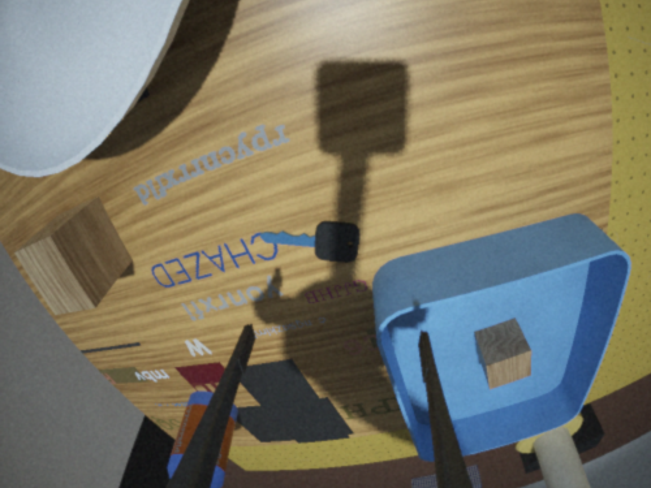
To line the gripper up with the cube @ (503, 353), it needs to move 4.2 in right.
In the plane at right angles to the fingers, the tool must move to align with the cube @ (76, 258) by 5.9 in left and 0.9 in up.
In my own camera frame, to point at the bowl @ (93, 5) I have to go up.
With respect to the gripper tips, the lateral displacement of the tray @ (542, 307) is 5.6 in right.
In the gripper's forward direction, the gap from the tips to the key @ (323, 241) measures 2.5 in.
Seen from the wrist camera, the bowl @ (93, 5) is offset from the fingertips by 5.2 in left.
